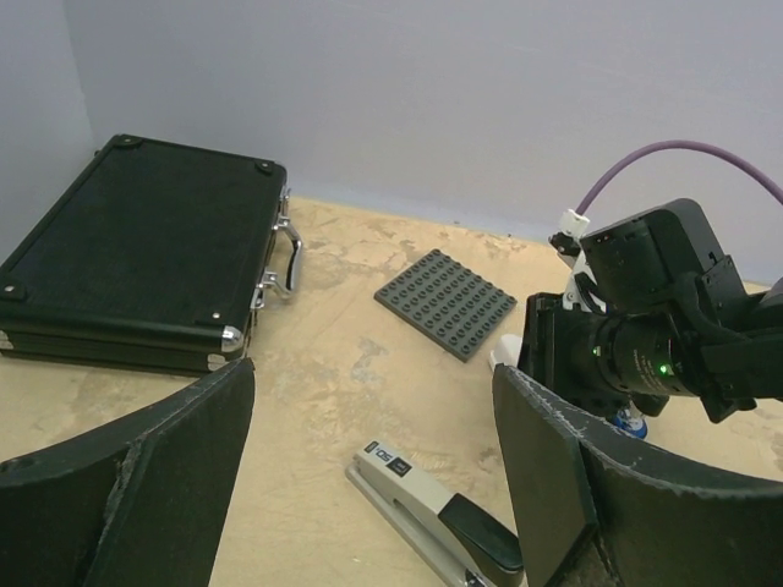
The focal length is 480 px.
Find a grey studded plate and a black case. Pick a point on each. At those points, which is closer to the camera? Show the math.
Grey studded plate: pixel (438, 296), depth ≈ 55.7 cm
Black case: pixel (142, 274), depth ≈ 41.5 cm
Depths: 41.5 < 55.7
Answer: black case
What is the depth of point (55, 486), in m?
0.06
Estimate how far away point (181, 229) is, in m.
0.47
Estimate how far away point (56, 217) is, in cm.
44.1
